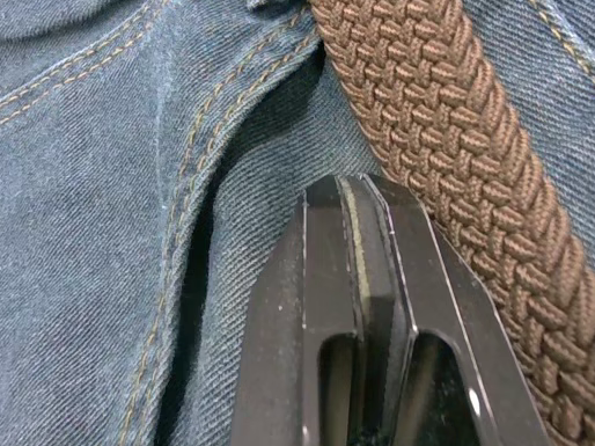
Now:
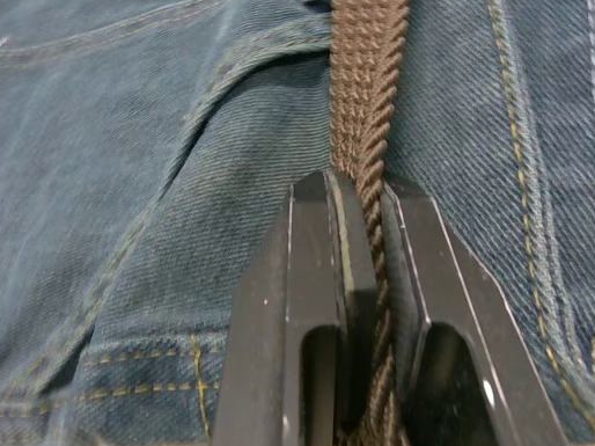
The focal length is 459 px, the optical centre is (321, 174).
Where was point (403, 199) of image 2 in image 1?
on the gripper
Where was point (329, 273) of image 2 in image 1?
on the gripper
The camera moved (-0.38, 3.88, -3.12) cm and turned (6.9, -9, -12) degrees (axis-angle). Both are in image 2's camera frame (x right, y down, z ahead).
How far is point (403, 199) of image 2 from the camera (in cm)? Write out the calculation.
Same point in image 1: it moves with the camera, so can't triangulate
Depth by eye ≈ 7.4 cm
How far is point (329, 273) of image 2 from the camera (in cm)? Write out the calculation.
Same point in image 1: it moves with the camera, so can't triangulate
Depth by eye ≈ 6.2 cm
